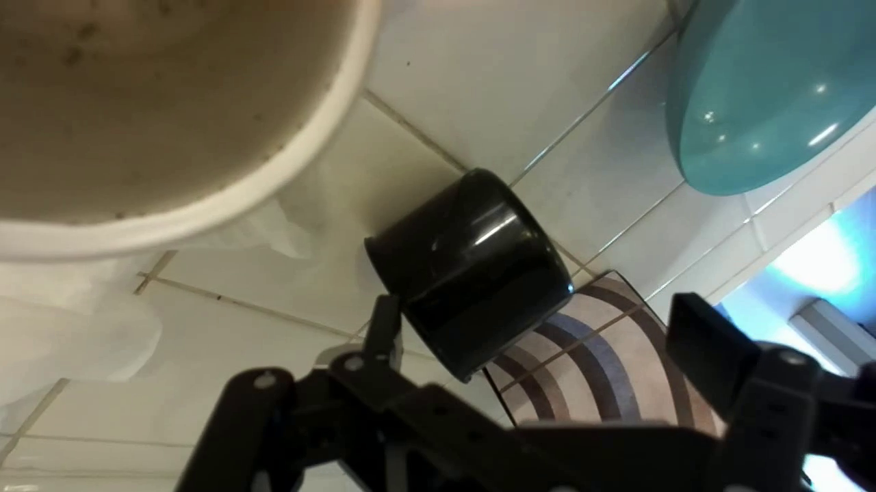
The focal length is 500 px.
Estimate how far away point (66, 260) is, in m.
0.074
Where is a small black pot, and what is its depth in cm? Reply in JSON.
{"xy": [467, 260], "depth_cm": 18.5}
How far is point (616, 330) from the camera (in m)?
0.323
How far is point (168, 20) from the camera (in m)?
0.138
